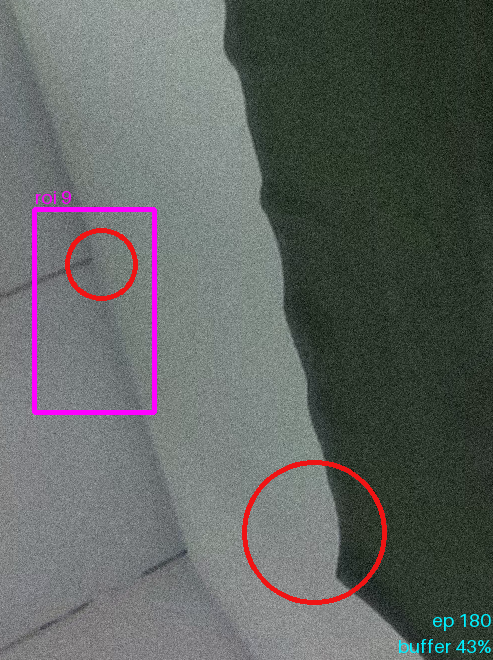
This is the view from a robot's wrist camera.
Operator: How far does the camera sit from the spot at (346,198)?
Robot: 0.538 metres
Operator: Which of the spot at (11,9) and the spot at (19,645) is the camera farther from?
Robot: The spot at (19,645)
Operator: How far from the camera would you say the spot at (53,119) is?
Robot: 1.028 metres
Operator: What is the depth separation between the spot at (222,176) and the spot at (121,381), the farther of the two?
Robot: 0.521 metres
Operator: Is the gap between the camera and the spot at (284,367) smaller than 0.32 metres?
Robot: No
